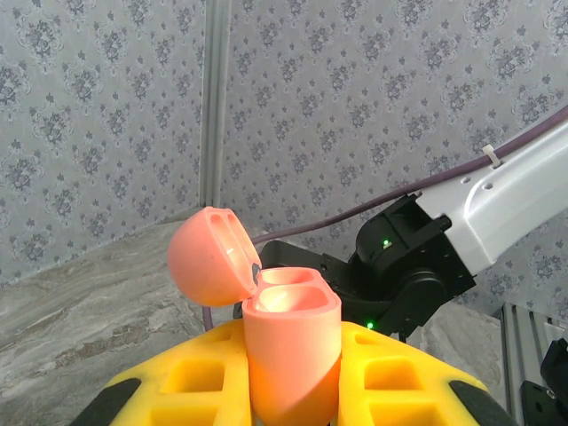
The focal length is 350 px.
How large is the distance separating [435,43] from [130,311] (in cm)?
68.7

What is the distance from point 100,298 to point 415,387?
0.57 m

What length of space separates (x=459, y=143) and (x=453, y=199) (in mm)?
485

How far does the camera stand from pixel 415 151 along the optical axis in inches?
27.19

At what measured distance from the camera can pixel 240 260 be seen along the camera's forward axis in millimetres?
81

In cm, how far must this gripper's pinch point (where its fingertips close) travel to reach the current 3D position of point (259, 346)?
2.6

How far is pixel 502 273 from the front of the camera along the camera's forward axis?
66.7cm

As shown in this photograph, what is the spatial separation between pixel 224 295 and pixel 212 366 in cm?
1.5

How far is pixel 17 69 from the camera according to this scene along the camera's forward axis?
49.0 centimetres

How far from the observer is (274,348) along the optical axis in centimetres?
6.7

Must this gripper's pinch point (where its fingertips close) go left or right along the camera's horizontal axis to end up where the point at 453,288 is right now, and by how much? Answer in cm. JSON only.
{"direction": "right", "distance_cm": 11.9}

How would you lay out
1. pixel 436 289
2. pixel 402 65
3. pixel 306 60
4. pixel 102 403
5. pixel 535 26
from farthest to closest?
pixel 306 60
pixel 402 65
pixel 535 26
pixel 436 289
pixel 102 403

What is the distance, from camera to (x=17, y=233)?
0.55 metres

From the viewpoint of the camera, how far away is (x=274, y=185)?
34.42 inches

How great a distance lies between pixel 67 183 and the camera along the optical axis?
1.979 ft

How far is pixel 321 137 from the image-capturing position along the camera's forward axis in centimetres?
77.8

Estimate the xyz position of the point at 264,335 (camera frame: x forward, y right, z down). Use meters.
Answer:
(0.067, -0.003, 0.024)

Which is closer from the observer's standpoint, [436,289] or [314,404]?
[314,404]

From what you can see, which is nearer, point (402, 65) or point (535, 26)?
point (535, 26)

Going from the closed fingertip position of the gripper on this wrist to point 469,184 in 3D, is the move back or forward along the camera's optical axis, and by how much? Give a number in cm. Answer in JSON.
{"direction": "forward", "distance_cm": 13.9}

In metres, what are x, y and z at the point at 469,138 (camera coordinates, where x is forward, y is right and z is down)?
(0.638, 0.346, -0.139)

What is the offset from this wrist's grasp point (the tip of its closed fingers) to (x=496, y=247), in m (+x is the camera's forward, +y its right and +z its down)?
(0.146, 0.146, -0.011)

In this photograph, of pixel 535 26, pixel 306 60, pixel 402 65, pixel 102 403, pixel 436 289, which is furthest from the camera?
pixel 306 60

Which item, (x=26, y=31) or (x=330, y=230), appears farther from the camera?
(x=330, y=230)

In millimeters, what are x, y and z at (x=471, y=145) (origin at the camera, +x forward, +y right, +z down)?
(639, 351, -126)

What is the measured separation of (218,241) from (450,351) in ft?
1.89

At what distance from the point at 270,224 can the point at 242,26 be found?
0.47 m
